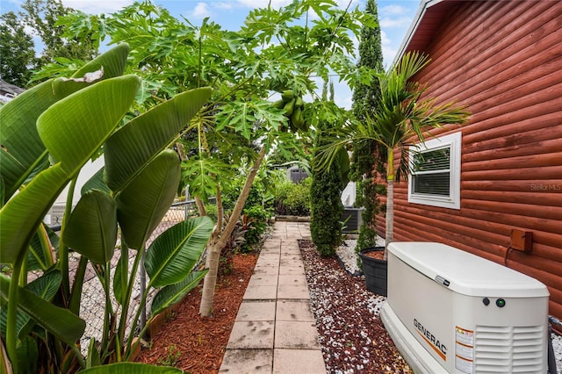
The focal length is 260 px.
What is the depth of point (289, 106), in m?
2.106
